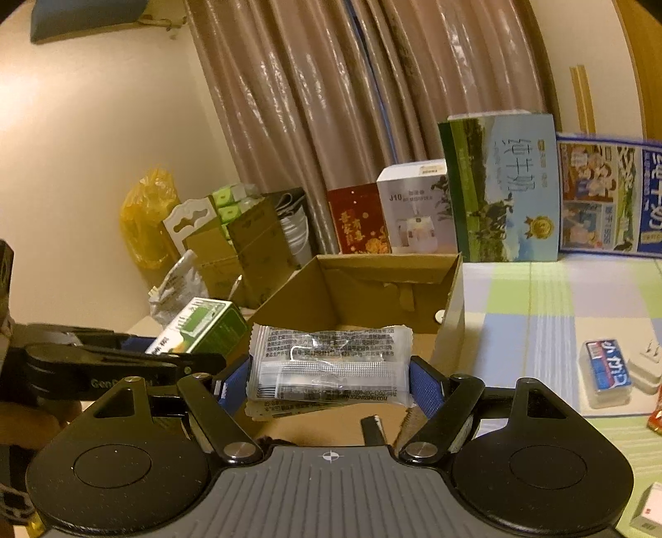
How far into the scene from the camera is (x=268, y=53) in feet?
4.251

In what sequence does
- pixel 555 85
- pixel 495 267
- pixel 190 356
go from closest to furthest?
pixel 190 356, pixel 495 267, pixel 555 85

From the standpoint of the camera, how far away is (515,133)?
1.269 feet

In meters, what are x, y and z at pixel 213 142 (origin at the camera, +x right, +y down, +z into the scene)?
(-0.784, -0.962, 1.816)

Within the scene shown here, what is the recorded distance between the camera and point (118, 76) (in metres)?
1.125

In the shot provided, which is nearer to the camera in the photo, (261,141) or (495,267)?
(495,267)

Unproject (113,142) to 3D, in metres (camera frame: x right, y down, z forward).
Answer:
(-1.151, -0.759, 1.209)

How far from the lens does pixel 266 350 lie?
0.134 meters

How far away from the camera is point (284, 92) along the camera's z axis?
1.390 m

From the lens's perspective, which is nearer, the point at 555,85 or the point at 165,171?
the point at 555,85

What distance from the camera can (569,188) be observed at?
417mm

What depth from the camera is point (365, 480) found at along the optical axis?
0.161ft

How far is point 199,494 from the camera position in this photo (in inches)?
1.65

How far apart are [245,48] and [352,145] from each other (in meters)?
0.912

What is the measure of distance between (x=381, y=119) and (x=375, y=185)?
94.6cm

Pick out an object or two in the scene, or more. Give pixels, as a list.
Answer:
- white plug [646,364]
- clear plastic snack packet [329,360]

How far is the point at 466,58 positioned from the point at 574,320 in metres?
1.218

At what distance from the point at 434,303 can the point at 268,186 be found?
1714 millimetres
